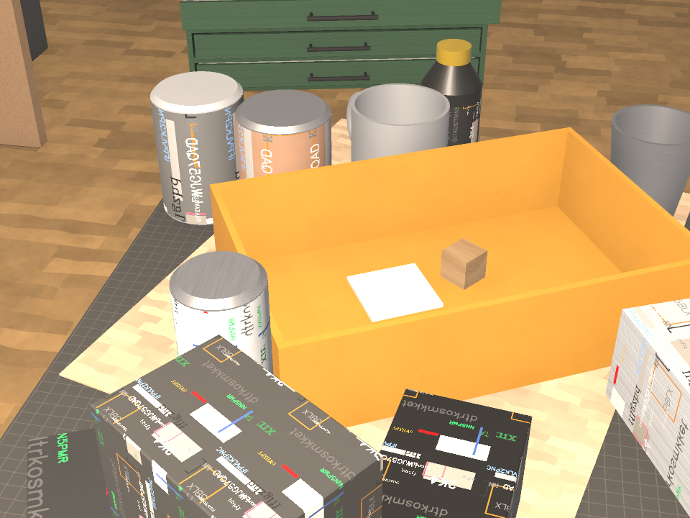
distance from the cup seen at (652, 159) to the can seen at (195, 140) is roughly 35.8 cm
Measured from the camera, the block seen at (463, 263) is 71.9 cm away.
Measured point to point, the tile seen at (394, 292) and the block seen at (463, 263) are 5.6 cm apart.
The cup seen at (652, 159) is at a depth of 75.8 cm.
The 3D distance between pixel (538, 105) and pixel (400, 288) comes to 183.6 cm.
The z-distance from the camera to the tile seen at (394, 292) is 72.3 cm.
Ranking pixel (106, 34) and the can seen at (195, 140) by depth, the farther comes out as pixel (106, 34).
